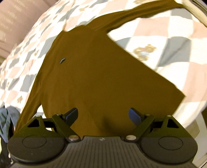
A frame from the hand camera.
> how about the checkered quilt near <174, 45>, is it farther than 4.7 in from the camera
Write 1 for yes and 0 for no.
1
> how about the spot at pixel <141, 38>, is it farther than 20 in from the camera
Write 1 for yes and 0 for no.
0
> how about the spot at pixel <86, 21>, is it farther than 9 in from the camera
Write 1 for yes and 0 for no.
1
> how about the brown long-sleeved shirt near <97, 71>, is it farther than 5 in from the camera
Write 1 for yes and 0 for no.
1
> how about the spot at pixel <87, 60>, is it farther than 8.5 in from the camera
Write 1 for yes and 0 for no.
1
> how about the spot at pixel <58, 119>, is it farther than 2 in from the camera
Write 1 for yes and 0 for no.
1
